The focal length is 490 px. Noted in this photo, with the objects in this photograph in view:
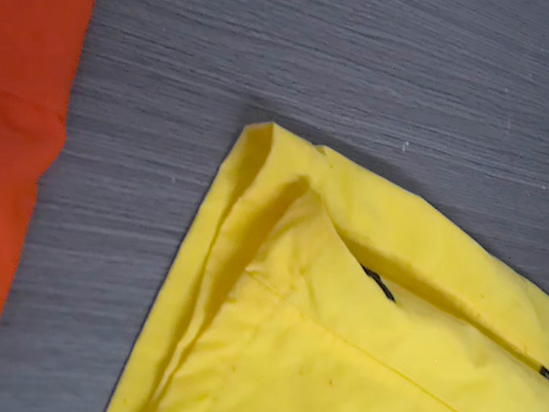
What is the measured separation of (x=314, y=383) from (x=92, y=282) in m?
0.111

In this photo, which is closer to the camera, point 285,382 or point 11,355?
point 11,355

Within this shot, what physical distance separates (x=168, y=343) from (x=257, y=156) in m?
0.086

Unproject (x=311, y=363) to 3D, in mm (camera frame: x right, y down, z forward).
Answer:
(17, 69, 227)

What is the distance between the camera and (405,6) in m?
0.278

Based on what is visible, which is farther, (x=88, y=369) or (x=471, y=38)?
(x=471, y=38)

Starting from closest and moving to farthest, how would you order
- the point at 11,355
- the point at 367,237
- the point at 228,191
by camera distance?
the point at 11,355 < the point at 228,191 < the point at 367,237

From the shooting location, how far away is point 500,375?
0.833 ft

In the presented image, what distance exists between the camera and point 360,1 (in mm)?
264

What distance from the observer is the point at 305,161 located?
0.219 m

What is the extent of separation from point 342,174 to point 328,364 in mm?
85

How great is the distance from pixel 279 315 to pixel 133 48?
12.7 cm

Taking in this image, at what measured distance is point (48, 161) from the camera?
0.579 feet

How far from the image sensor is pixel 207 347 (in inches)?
8.12

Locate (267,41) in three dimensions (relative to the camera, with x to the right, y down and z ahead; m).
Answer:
(-0.004, -0.074, 0.238)

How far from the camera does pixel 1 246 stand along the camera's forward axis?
6.10 inches

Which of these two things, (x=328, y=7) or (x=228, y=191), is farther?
(x=328, y=7)

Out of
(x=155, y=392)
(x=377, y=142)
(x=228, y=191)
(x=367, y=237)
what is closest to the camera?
(x=155, y=392)

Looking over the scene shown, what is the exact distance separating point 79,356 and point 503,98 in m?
0.276

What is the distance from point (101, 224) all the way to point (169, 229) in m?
0.029

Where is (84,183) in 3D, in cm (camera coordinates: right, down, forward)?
(-7.9, -0.9, 19.6)

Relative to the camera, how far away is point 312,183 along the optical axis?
0.222 m

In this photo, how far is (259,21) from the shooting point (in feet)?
0.775
